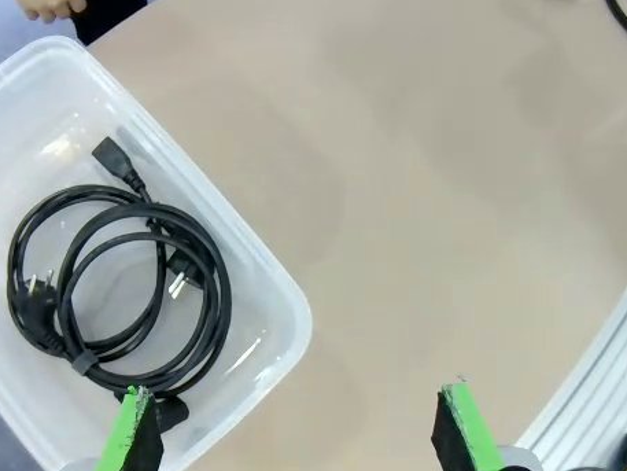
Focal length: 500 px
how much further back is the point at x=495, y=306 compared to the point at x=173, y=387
3.4 inches.
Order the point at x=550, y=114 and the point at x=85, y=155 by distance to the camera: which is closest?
The point at x=85, y=155.
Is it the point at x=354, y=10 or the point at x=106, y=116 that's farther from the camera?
The point at x=354, y=10.
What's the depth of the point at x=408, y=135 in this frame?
19.5 inches.
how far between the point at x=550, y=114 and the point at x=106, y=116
19.1 inches.
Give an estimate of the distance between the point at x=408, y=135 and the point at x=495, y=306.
7.6 inches.
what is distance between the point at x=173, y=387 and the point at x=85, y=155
8.9 inches.
